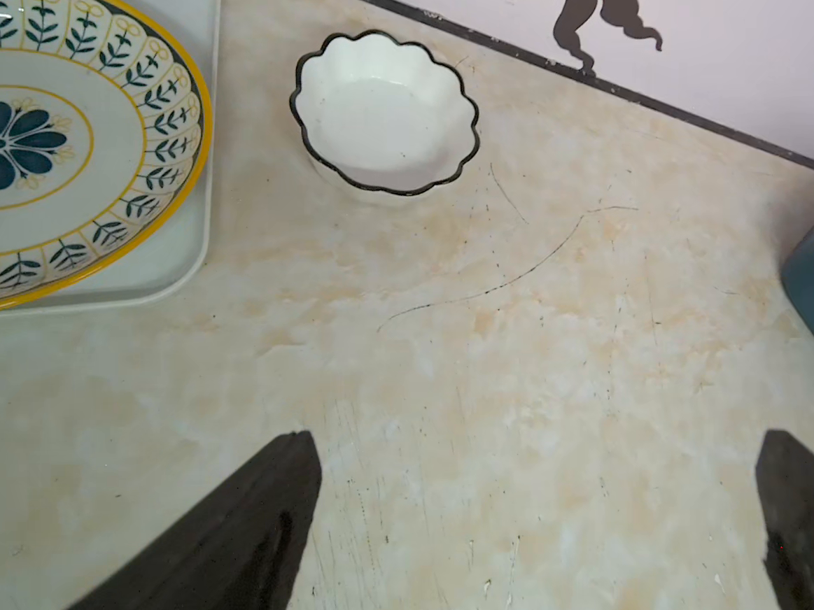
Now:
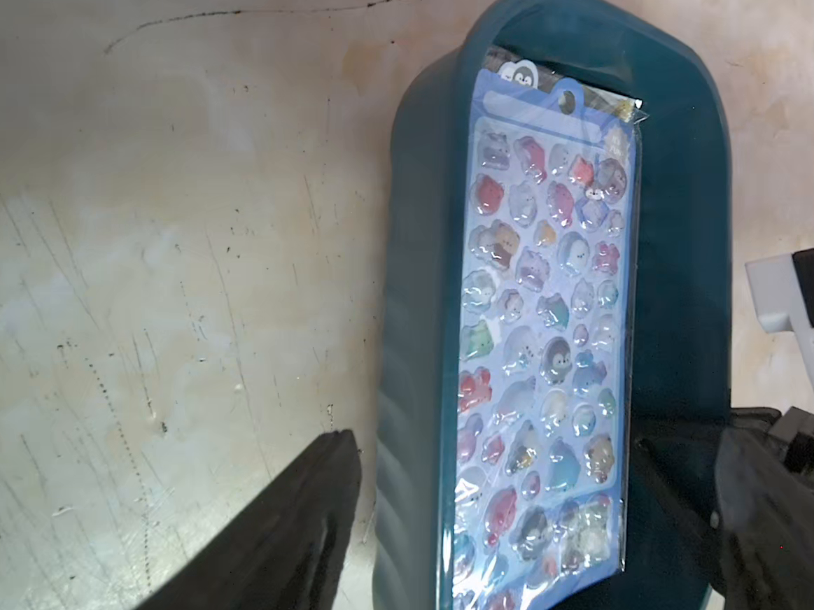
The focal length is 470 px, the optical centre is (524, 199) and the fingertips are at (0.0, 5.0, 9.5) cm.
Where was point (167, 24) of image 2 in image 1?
[401, 315]
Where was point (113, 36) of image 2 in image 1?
[380, 323]
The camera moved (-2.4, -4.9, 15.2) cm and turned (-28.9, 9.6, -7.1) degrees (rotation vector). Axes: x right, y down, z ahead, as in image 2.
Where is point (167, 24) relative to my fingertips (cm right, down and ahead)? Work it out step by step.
Same point in image 1: (401, 315)
Lens distortion: small
With the camera's turn undone = (401, 315) rotated by (28.9, -9.6, 7.1) degrees = (309, 49)
Disparity in x = 309 − 167 = 142 px
Pixels from centre = 309 − 524 = -215 px
Depth = (focal length × move right − pixels from centre × move ahead) / disparity = (470 × (-2.4) − (-215) × 15.2) / 142 = (-1128 − (-3268)) / 142 = 2140 / 142 = 15.1 cm
Right of the camera ≈ -11.5 cm
Down from the camera ≈ -5.3 cm
Offset = (right, down, depth) − fingertips = (-11.5, -5.3, 15.1) − (0.0, 5.0, 9.5) = (-11.5, -10.3, 5.6) cm
Would the fingertips close on that exact spot? no
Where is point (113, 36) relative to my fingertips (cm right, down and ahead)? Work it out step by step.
Same point in image 1: (380, 323)
Lens distortion: small
With the camera's turn undone = (380, 323) rotated by (28.9, -9.6, 7.1) degrees = (286, 55)
Disparity in x = 286 − 113 = 173 px
Pixels from centre = 286 − 524 = -238 px
Depth = (focal length × move right − pixels from centre × move ahead) / disparity = (470 × (-2.4) − (-238) × 15.2) / 173 = (-1128 − (-3617.6)) / 173 = 2489.6 / 173 = 14.4 cm
Right of the camera ≈ -12.7 cm
Down from the camera ≈ -4.7 cm
Offset = (right, down, depth) − fingertips = (-12.7, -4.7, 14.4) − (0.0, 5.0, 9.5) = (-12.7, -9.7, 4.9) cm
Would the fingertips close on that exact spot? no
